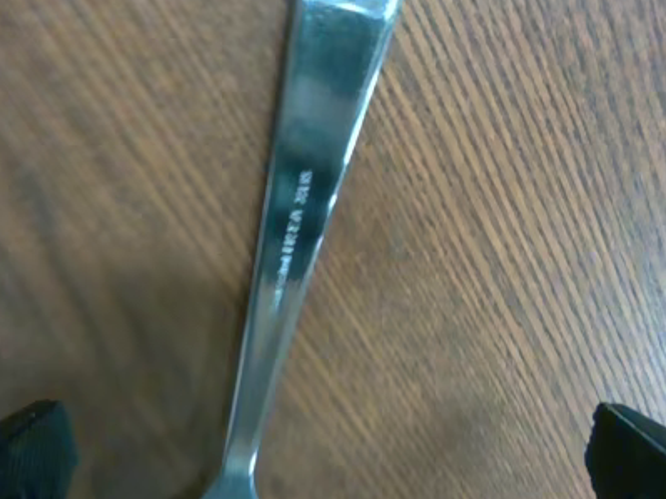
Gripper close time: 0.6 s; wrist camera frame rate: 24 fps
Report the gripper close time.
The gripper close time is 0.6 s.
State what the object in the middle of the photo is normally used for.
Eating or serving food
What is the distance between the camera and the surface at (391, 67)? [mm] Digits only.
101
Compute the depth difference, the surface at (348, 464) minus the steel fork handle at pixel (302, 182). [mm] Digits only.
31
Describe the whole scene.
A shiny metal utensil handle with small stamped lettering lies on a brown wood-grain surface. Two dark gripper tips show at the lower left and lower right edges. The image is somewhat blurry, especially on the left.
